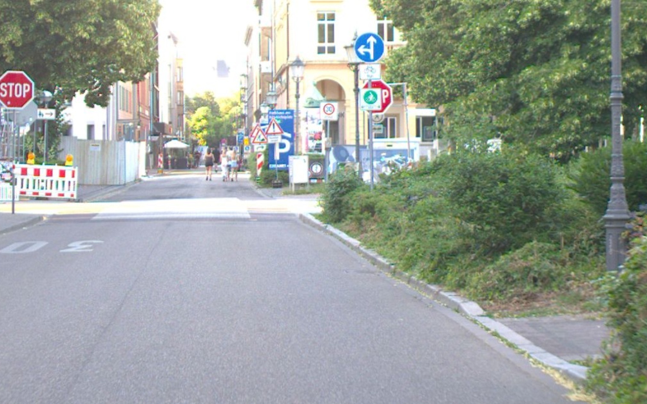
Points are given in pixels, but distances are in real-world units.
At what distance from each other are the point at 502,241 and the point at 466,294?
641mm

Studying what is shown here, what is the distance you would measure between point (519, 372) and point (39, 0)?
202 feet

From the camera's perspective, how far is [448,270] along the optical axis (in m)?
24.3

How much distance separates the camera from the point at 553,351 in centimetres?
1688

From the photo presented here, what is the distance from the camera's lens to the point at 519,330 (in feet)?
61.3

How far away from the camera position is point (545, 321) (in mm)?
19308

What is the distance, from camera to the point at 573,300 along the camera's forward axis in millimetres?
20246

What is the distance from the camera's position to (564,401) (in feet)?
44.6

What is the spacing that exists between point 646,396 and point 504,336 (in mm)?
5275

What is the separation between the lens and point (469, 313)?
2049cm

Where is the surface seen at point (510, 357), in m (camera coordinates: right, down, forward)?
(1.38, 1.14, 16.36)

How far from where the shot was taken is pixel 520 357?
647 inches

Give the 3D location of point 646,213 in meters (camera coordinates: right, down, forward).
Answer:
(2.97, 0.11, 20.39)

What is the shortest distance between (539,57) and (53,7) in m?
27.6

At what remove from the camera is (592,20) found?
41.1 metres

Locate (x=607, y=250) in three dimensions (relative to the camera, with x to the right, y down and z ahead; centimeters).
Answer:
(280, 47, 2184)
